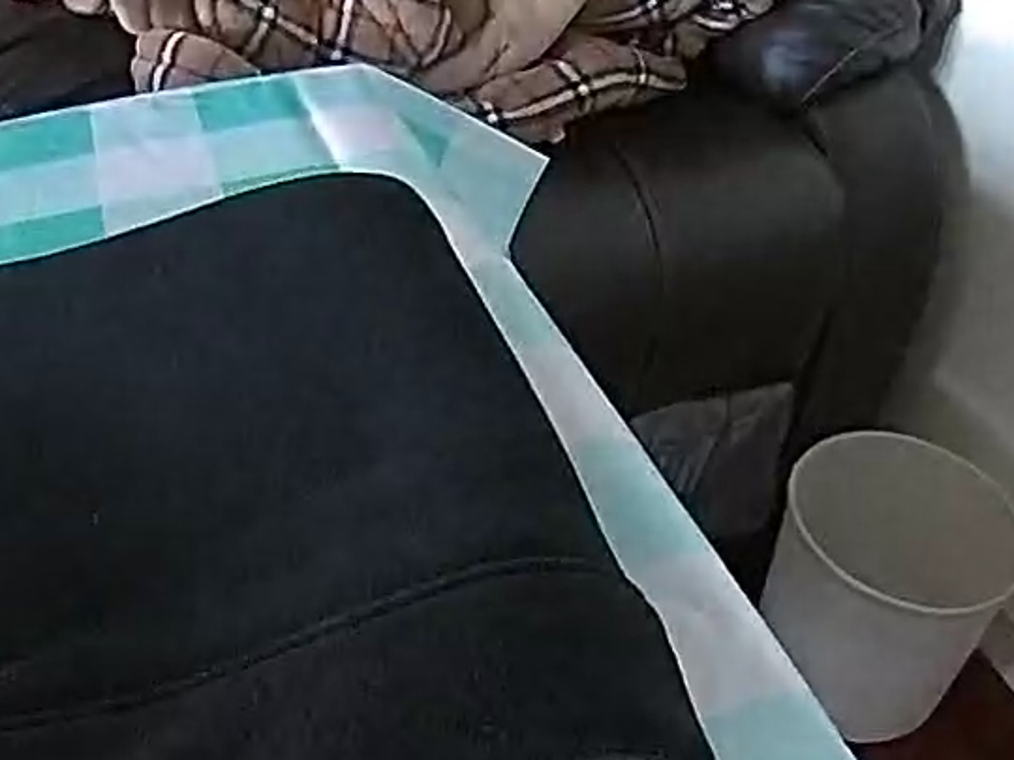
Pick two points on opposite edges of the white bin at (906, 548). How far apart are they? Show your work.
Actual span ≈ 20.9 cm
Edges: (785, 516), (973, 644)
Span in pixels = sqrt((973 - 785)^2 + (644 - 516)^2) = 227 px
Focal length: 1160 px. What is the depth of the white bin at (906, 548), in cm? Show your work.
Distance from the camera = focal length * actual span / span in pixels = 1160 * 20.9 / 227 = 106.8 cm
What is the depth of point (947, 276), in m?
1.08
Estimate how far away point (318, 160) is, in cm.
52.9
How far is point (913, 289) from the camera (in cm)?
102.2
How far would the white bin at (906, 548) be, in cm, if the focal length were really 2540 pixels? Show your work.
Distance from the camera = focal length * actual span / span in pixels = 2540 * 20.9 / 227 = 233.9 cm
